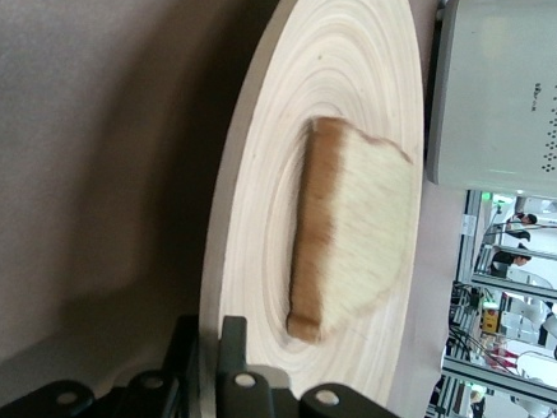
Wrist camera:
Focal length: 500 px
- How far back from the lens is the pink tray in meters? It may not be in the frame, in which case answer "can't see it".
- can't see it
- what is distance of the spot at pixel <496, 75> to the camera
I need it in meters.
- Looks like 0.582 m.
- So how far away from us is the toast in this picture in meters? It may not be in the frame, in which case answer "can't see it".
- About 0.266 m from the camera.
